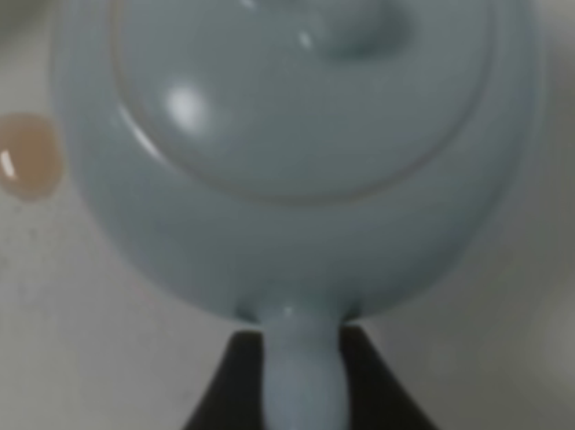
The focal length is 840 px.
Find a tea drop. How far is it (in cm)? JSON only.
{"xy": [21, 139], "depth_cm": 17.9}
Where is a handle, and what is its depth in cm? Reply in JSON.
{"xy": [306, 400], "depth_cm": 9.3}
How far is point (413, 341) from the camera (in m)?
0.172
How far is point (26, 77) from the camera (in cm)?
18.1
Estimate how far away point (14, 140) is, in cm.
17.9
